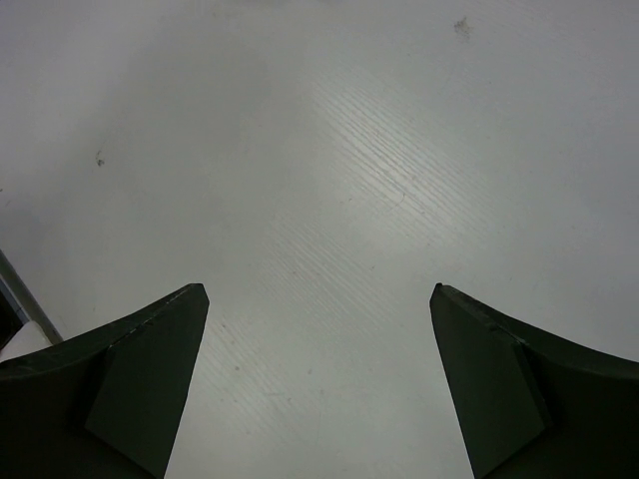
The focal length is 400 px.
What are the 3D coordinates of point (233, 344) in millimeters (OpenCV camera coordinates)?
(-67, 86, 316)

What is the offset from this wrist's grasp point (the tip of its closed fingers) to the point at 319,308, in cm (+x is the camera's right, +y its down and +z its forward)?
(0.3, 3.4, 15.5)

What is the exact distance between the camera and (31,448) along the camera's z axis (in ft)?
0.207

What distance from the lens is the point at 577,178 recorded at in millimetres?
277

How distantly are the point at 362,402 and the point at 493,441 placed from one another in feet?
0.664

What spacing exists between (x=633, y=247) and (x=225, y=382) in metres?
0.309

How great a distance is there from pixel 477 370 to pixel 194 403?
272 mm

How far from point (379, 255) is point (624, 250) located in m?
0.164

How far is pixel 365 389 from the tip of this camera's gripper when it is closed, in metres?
0.166

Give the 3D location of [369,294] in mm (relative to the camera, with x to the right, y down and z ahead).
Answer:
(41, 43, 297)

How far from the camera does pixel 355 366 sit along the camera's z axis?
289mm

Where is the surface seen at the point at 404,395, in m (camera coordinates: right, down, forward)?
(0.063, 0.112, 0.277)

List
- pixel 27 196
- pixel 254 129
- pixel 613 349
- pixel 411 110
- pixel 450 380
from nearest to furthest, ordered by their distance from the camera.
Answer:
pixel 450 380 < pixel 613 349 < pixel 411 110 < pixel 254 129 < pixel 27 196

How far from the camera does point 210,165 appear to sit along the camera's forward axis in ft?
1.161

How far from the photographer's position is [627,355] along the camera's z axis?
0.249 m

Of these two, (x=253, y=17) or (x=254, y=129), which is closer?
(x=254, y=129)

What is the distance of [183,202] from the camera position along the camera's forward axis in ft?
1.159

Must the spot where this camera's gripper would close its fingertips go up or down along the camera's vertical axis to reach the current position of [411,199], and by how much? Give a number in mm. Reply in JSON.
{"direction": "up", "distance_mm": 51}

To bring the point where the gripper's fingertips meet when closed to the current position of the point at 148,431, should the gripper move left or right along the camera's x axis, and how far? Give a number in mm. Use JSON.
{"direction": "left", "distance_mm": 43}

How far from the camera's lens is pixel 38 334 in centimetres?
35.9

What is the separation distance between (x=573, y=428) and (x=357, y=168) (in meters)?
0.270

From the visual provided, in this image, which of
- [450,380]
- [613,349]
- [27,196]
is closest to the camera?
[450,380]

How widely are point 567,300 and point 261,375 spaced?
0.743 feet

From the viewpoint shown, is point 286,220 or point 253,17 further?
point 253,17

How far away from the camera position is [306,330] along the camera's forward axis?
0.996 feet

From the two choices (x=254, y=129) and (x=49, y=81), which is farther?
(x=49, y=81)

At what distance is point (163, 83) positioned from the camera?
386mm
